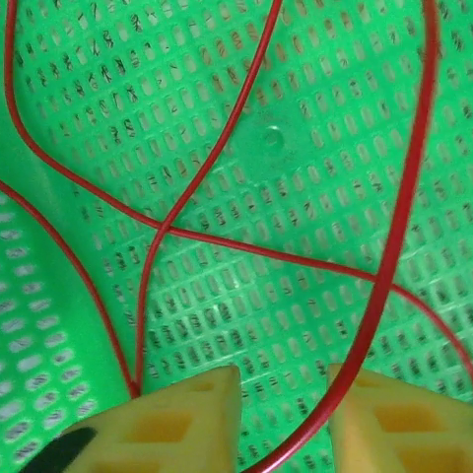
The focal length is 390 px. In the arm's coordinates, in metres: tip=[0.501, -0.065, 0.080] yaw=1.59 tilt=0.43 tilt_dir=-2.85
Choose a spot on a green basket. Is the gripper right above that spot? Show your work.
Green basket: at (129, 83)
Going straight down, the gripper lands at: (300, 323)
Error right in the picture ≈ -0.065 m
Error up in the picture ≈ 0.096 m
Picture right, in the arm's axes = (cos(yaw), sin(yaw)) = (cos(1.59), sin(1.59)) = (-0.019, 1.000)
Picture up, in the arm's axes = (-sin(yaw), cos(yaw)) = (-1.000, -0.019)
Move = error right × picture right + error up × picture up = -0.065 × (-0.019, 1.000) + 0.096 × (-1.000, -0.019) = (-0.095, -0.067) m
Goal = tip + move = (0.501, -0.065) + (-0.095, -0.067) = (0.406, -0.132) m
Distance to move = √((-0.095)² + (-0.067)²) = 0.116 m
Lined up (within 0.02 m)? 0.116 ≥ 0.02, so no
